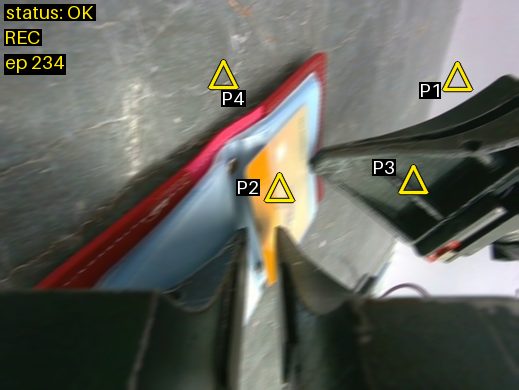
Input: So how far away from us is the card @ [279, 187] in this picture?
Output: 15.3 centimetres.
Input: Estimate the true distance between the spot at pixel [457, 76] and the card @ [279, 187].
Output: 62.0 centimetres.
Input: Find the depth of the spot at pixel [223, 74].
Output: 11.5 centimetres.
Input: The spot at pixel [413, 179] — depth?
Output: 17.8 centimetres.
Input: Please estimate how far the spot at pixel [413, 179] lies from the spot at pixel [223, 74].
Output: 12.2 centimetres.
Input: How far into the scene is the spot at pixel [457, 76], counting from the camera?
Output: 60.4 centimetres.
